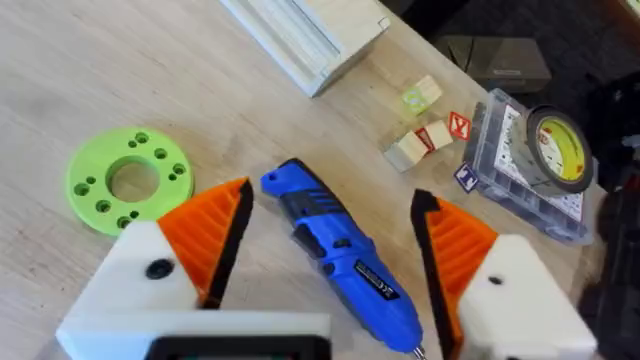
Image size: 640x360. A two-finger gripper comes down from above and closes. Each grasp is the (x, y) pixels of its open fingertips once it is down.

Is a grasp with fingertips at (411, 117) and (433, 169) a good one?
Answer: Yes

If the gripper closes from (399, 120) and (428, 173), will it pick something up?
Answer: Yes

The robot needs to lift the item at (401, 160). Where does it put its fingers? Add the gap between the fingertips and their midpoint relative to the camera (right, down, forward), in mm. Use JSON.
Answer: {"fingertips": [[414, 123], [434, 160]], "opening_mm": 50, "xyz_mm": [117, -38, 427]}

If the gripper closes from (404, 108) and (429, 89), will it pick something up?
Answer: Yes

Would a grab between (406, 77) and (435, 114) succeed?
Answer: Yes

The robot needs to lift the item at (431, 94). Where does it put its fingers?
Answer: [[402, 85], [427, 115]]

